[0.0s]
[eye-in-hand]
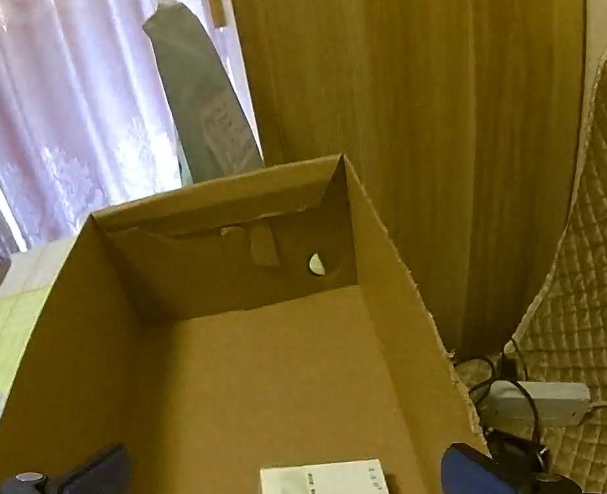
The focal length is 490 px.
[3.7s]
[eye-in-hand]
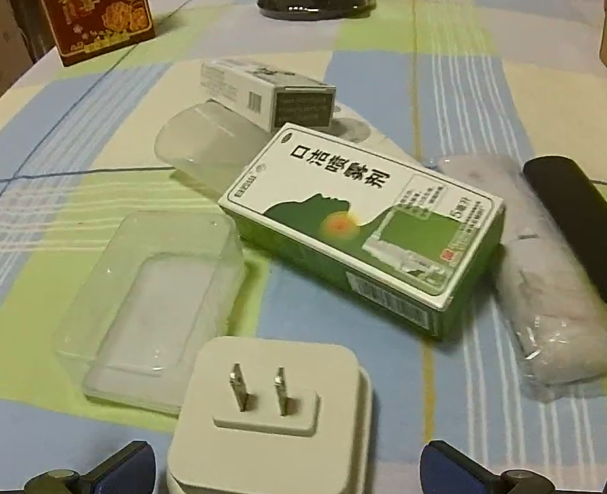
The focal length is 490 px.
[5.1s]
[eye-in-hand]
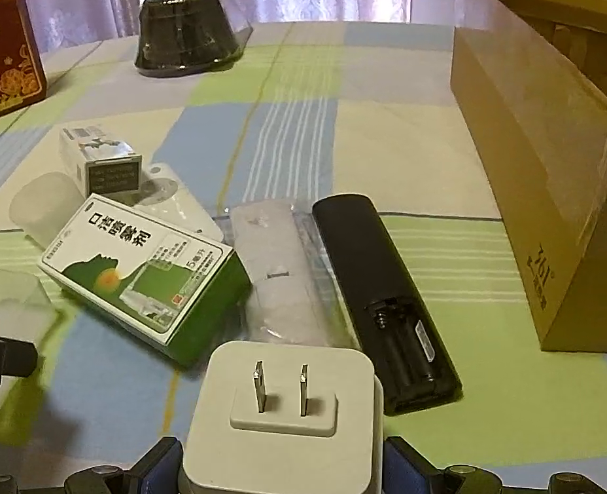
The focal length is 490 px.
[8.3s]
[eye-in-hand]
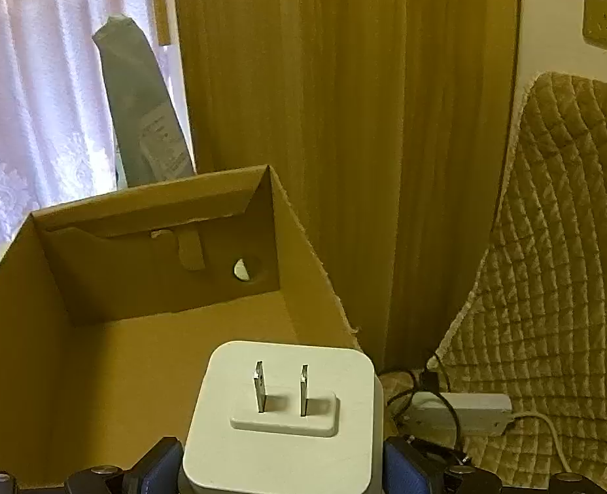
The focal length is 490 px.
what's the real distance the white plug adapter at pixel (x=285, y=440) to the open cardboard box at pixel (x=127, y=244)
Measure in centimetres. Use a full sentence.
Taking depth into account, the white plug adapter at pixel (x=285, y=440) and the open cardboard box at pixel (x=127, y=244) are 32.2 centimeters apart.

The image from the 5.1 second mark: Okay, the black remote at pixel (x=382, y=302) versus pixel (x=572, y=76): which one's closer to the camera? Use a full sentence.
In the comparison between the black remote at pixel (x=382, y=302) and pixel (x=572, y=76), the closer to the camera is pixel (x=572, y=76).

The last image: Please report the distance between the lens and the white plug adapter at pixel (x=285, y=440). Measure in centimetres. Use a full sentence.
The estimated depth of the white plug adapter at pixel (x=285, y=440) from the camera is 11.8 centimeters.

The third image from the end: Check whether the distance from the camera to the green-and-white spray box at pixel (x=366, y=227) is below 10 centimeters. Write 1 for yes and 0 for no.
0

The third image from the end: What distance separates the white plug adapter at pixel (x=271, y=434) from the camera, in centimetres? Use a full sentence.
Along the camera's viewing axis, the white plug adapter at pixel (x=271, y=434) is 13.5 centimeters out.

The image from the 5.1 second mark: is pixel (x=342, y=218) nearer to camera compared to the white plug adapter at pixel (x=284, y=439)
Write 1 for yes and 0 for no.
0

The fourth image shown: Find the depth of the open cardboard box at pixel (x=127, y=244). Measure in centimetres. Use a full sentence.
The distance between the lens and the open cardboard box at pixel (x=127, y=244) is 40.0 centimeters.

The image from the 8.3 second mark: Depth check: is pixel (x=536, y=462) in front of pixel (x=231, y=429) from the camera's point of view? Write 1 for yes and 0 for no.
0

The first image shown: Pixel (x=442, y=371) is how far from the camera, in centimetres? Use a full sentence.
In camera coordinates, pixel (x=442, y=371) has a depth of 19.4 centimeters.

